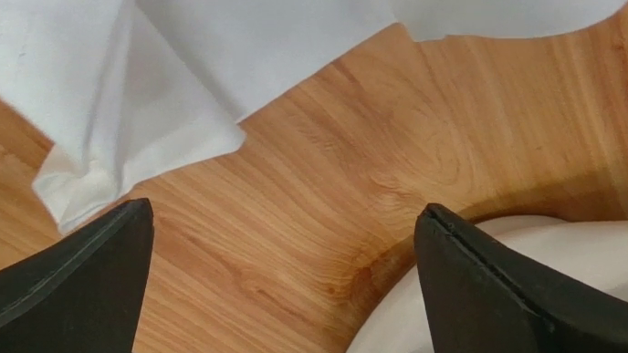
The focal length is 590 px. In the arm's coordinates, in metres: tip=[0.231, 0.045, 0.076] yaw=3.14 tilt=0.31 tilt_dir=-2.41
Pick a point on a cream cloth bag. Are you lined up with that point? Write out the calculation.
Cream cloth bag: at (593, 256)
Where the gripper would land: (238, 75)
Error right in the image: about 0.142 m
Error up in the image: about -0.092 m
Image right, in the arm's axes = (cos(yaw), sin(yaw)) = (cos(3.14), sin(3.14)) = (-1.000, 0.002)
Image up, in the arm's axes = (-sin(yaw), cos(yaw)) = (-0.002, -1.000)
Move = error right * image right + error up * image up = 0.142 * (-1.000, 0.002) + (-0.092) * (-0.002, -1.000) = (-0.142, 0.092) m
New position = tip + move = (0.231, 0.045) + (-0.142, 0.092) = (0.089, 0.137) m
Distance to move = sqrt((-0.142)^2 + 0.092^2) = 0.169 m
Lined up (within 0.02 m)? 0.169 >= 0.02, so no
